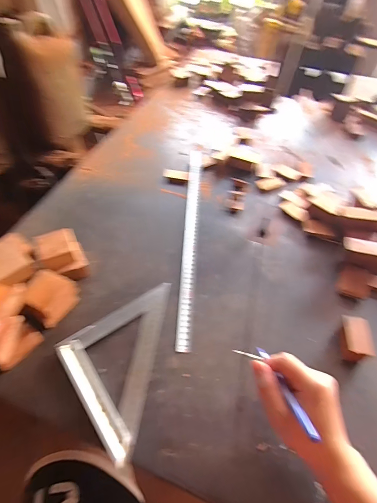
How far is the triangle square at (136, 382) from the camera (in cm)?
43.9
